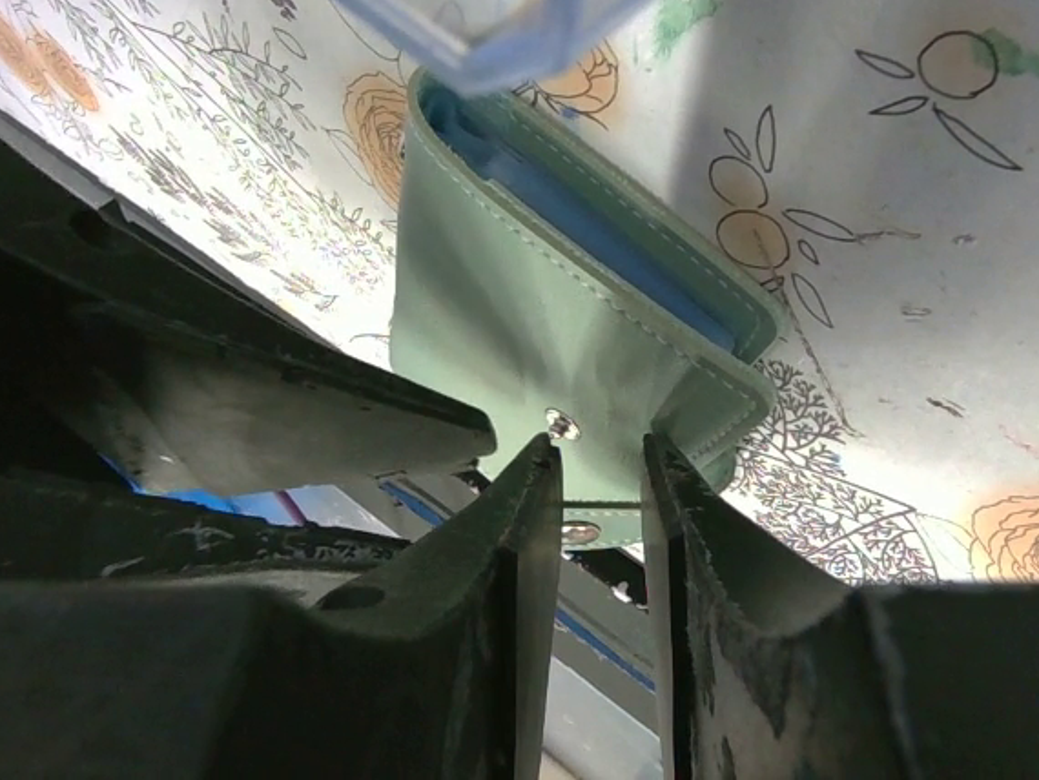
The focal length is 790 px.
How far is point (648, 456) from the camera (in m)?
0.138
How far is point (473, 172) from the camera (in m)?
0.129
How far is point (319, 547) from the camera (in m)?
0.127
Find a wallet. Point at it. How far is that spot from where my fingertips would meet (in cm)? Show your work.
Where the fingertips would meet: pixel (601, 449), depth ≈ 14.9 cm
Wallet: pixel (584, 323), depth ≈ 13.3 cm
Ahead = object depth − fingertip depth = 13.3 − 14.9 = -1.6 cm
Right of the fingertips ≈ -0.3 cm
Down from the fingertips ≈ -2.3 cm
Straight-line distance = √(ahead² + right² + down²) = √((-1.6)² + (-0.3)² + (-2.3)²) = 2.8 cm
